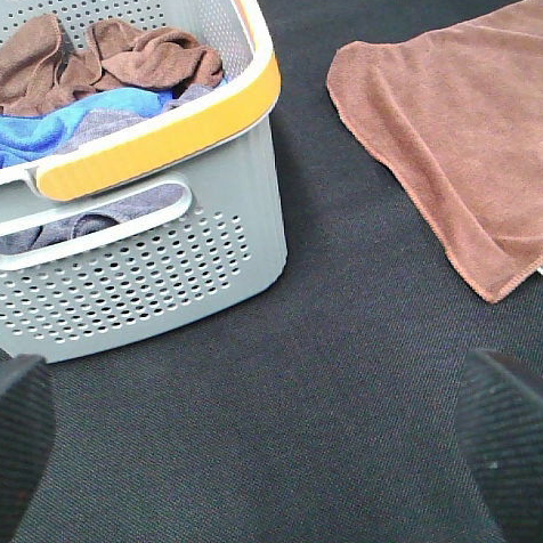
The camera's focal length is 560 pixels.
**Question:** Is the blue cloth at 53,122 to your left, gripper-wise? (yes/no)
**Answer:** yes

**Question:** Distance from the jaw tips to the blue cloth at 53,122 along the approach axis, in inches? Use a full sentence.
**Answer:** The blue cloth at 53,122 lies ahead of the gripper tips, along the gripper axis, by 15.5 inches.

